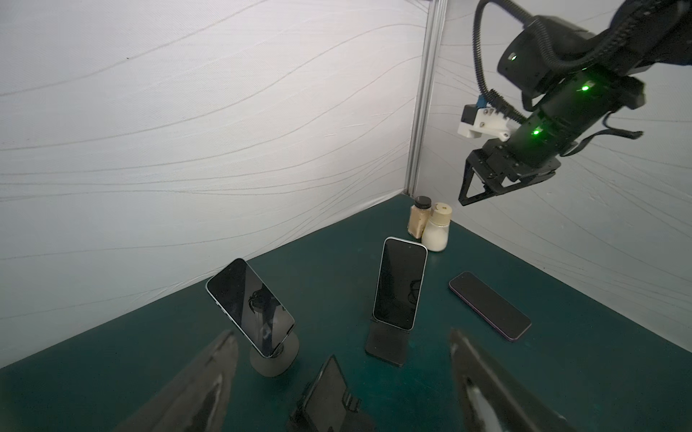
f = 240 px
The way the empty black stand @ (325,396) must go, vertically in the frame, to land at the phone @ (400,282) is up.
To line up with the gripper, the phone @ (400,282) should be shifted sideways, as seen in the image, to the left.
The gripper backs away from the empty black stand @ (325,396) by moving to the right.
